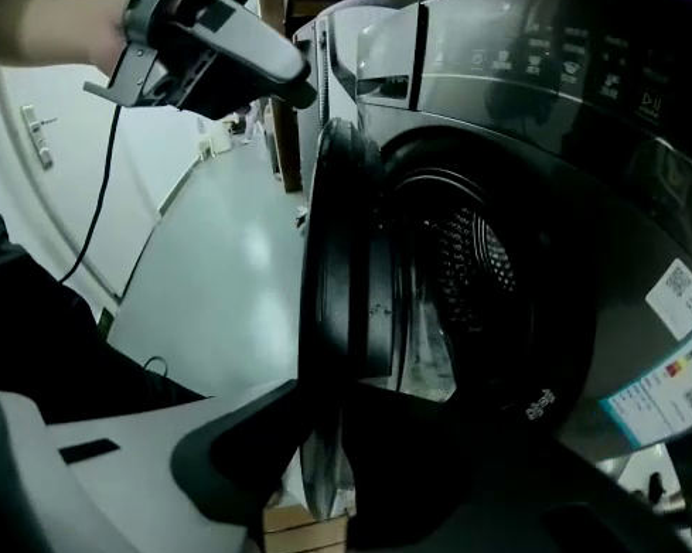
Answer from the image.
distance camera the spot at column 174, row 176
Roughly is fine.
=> Around 1867mm.
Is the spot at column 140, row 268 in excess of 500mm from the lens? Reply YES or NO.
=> YES.
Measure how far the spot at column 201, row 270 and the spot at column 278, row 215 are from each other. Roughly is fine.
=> Around 653mm.
